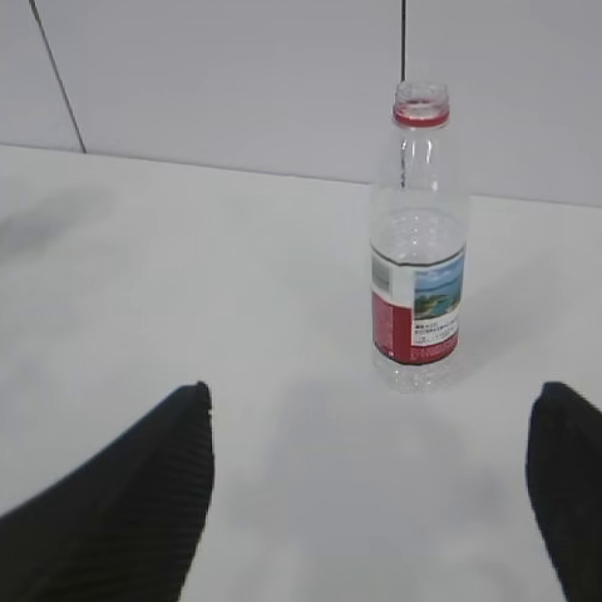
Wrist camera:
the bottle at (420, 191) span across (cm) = 6
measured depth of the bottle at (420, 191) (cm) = 35
